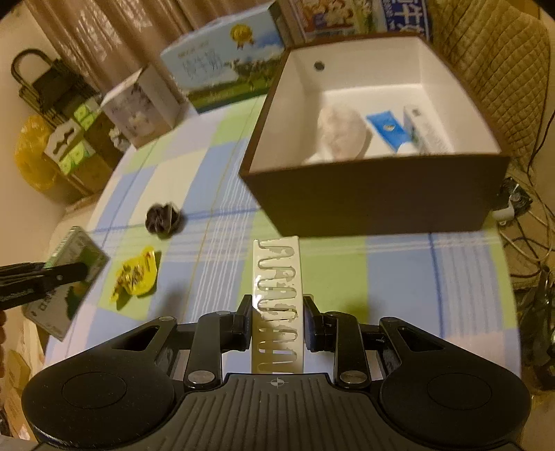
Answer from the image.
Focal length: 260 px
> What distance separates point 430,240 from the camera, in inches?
approx. 9.8 inches
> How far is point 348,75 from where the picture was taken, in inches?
approx. 16.1 inches
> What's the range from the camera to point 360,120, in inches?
approx. 13.0 inches
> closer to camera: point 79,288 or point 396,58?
point 79,288
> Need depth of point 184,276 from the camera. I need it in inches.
approx. 13.5 inches
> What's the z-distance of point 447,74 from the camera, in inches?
approx. 9.2 inches
